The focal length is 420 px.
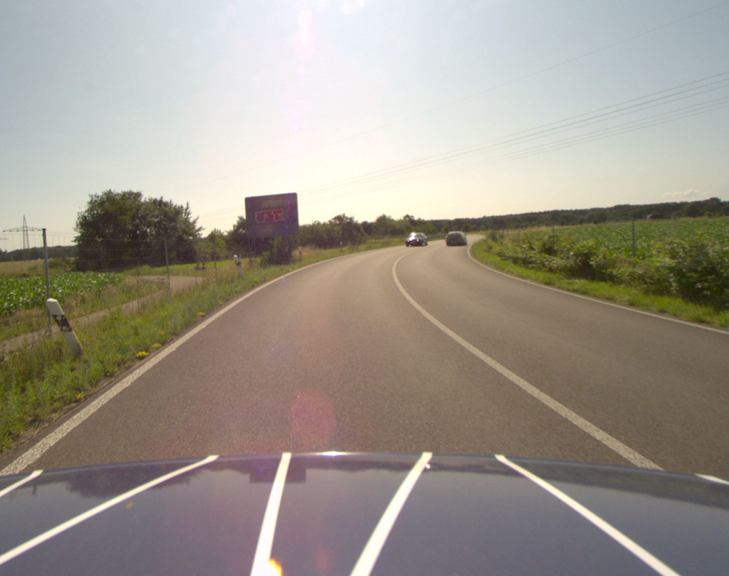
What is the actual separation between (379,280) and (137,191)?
42064 millimetres

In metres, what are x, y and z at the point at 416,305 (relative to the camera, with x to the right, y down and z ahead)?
(1.17, 0.39, 10.64)

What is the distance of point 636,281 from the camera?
11480 mm

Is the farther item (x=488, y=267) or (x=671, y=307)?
(x=488, y=267)

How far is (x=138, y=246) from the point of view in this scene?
1636 inches

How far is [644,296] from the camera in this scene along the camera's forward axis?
11898 millimetres

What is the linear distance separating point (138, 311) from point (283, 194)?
641 inches

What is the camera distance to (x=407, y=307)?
10.2 m

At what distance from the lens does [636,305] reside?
1047 cm

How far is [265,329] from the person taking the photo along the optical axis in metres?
7.65

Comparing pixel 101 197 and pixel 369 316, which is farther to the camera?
pixel 101 197

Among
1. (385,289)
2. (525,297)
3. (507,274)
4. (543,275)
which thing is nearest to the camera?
(525,297)

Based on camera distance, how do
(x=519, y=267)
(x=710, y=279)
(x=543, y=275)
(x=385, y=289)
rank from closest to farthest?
1. (x=710, y=279)
2. (x=385, y=289)
3. (x=543, y=275)
4. (x=519, y=267)

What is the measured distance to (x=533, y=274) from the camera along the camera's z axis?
17.0 meters

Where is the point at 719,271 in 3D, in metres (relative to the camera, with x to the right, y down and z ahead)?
(7.23, -0.43, 10.25)

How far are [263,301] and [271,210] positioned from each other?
15.6 m

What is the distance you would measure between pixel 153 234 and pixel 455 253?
109 feet

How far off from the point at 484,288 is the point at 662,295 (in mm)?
4168

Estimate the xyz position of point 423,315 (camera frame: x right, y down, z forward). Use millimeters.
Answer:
(1143, 556, 9196)

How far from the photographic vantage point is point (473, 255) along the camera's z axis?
30077 millimetres

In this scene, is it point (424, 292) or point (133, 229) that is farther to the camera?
point (133, 229)

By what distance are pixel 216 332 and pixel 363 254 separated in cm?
2570

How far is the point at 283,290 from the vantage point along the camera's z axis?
1301 centimetres
